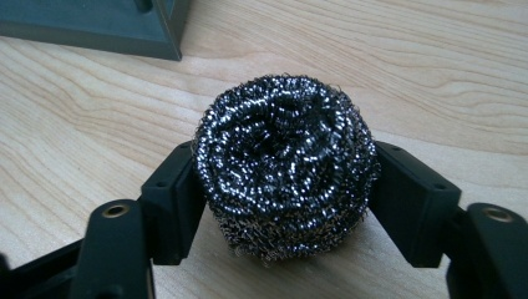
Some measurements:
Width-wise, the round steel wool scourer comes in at 1.8 inches.
